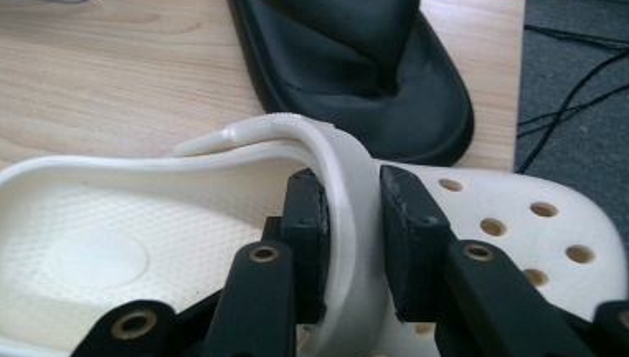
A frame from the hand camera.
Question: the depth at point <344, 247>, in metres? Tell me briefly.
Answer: From the lens, point <344, 247> is about 0.09 m away.

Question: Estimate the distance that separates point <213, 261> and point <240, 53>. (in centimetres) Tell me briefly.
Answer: The estimated distance from point <240, 53> to point <213, 261> is 14 cm.

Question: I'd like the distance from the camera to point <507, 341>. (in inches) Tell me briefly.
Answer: In camera coordinates, point <507, 341> has a depth of 2 in.

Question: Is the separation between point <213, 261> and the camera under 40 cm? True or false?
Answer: true

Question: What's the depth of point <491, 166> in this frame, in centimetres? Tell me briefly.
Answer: From where the picture was taken, point <491, 166> is about 20 cm away.

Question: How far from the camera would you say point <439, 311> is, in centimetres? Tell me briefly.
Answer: The z-distance from the camera to point <439, 311> is 8 cm.

